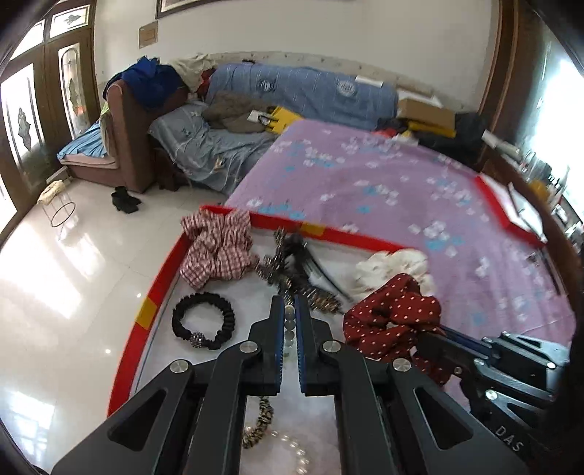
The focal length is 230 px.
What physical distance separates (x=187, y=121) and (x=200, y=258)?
4.978 feet

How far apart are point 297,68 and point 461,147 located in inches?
49.42

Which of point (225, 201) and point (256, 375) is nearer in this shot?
point (256, 375)

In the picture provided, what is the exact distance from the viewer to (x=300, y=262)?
0.191m

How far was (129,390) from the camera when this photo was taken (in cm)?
11.6

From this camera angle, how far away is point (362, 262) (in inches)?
8.80

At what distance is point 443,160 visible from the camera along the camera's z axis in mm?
528

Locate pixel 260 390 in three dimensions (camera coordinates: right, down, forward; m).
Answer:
(-0.011, 0.052, 0.067)

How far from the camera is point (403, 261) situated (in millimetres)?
214

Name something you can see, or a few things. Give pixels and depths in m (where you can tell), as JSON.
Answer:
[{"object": "plaid scrunchie", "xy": [219, 252], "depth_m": 0.198}, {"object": "black scrunchie", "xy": [202, 320], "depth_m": 0.177}, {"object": "red-rimmed white tray", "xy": [160, 289], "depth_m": 0.173}, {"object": "pale bead bracelet", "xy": [289, 325]}, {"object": "leopard bracelet", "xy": [261, 424]}, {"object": "tiled floor", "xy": [73, 273]}]

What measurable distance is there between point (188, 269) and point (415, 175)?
1.626 ft

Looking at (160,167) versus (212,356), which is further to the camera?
(160,167)

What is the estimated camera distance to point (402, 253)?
218 millimetres

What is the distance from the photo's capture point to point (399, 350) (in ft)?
0.428

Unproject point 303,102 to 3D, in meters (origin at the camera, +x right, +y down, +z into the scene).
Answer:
(0.086, -0.979, 1.336)

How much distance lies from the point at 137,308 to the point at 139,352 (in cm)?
105.3

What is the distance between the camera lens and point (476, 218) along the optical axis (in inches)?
14.73

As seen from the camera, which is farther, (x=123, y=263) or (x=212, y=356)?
(x=123, y=263)
